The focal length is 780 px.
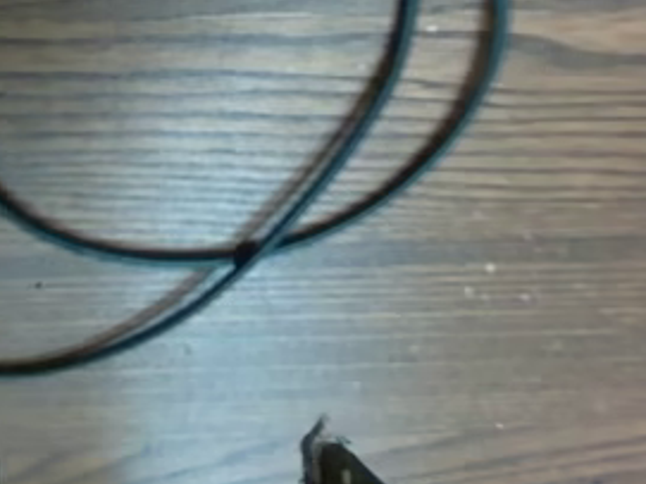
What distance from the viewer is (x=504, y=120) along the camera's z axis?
0.750ft

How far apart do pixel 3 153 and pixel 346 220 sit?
10.1cm

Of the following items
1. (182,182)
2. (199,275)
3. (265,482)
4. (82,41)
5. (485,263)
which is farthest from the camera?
(265,482)

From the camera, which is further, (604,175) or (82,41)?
(604,175)

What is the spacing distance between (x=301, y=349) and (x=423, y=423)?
6.4 cm

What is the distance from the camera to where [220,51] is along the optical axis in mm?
196

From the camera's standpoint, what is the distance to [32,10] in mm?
177

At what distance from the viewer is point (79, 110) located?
196 mm

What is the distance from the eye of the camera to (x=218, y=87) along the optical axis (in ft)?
0.661

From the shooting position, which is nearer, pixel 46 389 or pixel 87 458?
pixel 46 389

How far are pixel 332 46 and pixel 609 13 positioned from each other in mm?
72

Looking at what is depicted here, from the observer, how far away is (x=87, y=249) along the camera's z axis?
0.724 feet

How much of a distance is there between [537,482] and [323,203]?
0.174 m

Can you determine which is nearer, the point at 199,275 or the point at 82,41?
the point at 82,41

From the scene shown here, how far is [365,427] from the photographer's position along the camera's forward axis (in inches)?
11.72

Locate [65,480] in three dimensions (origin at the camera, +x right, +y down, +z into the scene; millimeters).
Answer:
(-97, 90, 283)

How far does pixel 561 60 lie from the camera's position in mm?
221

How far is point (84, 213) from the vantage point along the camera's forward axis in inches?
8.49

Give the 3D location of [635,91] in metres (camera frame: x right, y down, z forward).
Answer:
(0.084, -0.042, 0.232)

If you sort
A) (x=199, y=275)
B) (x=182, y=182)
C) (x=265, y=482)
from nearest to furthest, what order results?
(x=182, y=182) → (x=199, y=275) → (x=265, y=482)

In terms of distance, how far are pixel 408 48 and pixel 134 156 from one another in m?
0.078

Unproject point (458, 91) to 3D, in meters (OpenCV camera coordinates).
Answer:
(0.036, -0.041, 0.220)

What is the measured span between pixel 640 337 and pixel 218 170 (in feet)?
0.546
